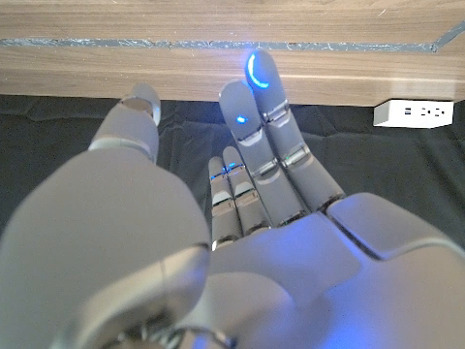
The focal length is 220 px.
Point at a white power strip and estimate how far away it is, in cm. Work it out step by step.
Pixel: (400, 112)
Opposite edges: (412, 127), (413, 101)
Size in pixels = sqrt((413 - 412)^2 + (127 - 101)^2) = 26 px
Real size ≈ 5.7 cm
Distance = focal length * real size / size in pixels = 220 * 5.7 / 26 = 48.2 cm
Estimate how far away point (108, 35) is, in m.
0.284
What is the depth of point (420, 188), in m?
0.525
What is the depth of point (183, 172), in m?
0.562
